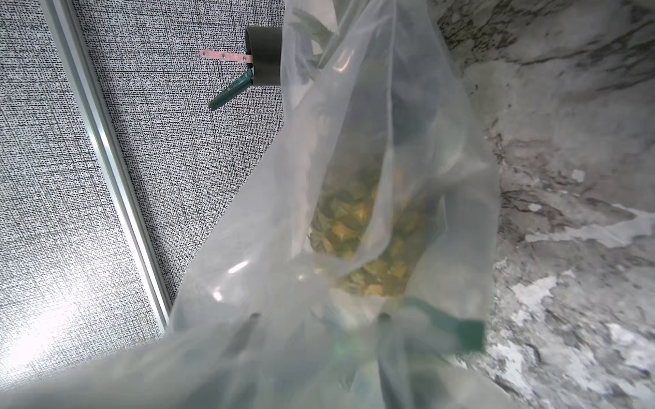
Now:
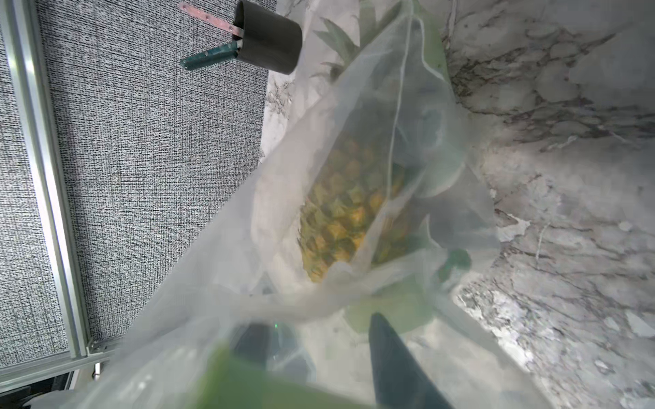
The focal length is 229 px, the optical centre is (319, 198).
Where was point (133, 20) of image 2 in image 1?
[170, 80]
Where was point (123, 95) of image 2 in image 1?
[175, 146]
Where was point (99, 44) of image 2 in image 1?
[149, 109]
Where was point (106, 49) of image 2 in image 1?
[155, 112]
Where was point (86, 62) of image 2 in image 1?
[144, 126]
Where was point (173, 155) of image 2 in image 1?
[223, 188]
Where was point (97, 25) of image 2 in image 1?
[145, 94]
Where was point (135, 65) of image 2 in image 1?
[179, 118]
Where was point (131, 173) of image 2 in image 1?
[193, 211]
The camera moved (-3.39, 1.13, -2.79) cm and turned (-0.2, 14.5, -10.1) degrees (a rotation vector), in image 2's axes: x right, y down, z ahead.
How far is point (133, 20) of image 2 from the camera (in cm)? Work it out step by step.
Match in image 1: (170, 80)
Lens distortion: small, but non-square pixels can throw off triangulation
Depth by eye ≈ 41.7 cm
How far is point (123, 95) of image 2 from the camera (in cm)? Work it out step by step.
Match in image 1: (175, 146)
Lens distortion: small, but non-square pixels can throw off triangulation
Depth by eye ≈ 44.8 cm
